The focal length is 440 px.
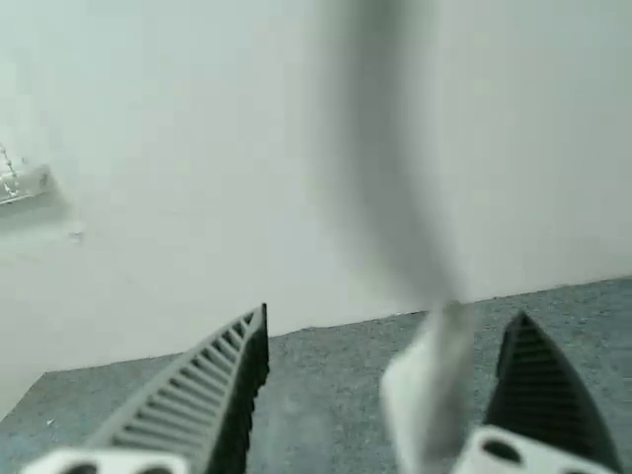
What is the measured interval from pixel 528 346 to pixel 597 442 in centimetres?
2.8

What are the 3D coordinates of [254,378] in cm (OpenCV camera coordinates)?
(-1.4, 3.3, 10.4)

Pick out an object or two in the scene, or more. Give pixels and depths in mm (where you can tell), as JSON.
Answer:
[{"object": "plug", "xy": [424, 395]}, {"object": "pale wall", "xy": [197, 149], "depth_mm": 503}]

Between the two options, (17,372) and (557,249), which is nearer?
(557,249)

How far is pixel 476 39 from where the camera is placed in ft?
1.46

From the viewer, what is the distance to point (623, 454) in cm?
31.1

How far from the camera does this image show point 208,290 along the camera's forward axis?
56.2 centimetres

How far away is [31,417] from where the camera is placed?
530 millimetres

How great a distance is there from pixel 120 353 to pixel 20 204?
0.23 meters

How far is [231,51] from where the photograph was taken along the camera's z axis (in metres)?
0.47

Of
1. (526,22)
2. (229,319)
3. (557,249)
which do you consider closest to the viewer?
(526,22)

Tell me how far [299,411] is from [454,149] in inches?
12.43

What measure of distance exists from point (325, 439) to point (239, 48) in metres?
0.39

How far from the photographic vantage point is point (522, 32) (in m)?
0.44

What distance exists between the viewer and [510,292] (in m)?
0.53

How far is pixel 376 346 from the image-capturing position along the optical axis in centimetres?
50.3

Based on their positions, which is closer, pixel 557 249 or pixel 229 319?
pixel 557 249

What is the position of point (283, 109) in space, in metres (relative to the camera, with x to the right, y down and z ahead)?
(-0.033, -0.139, 0.481)
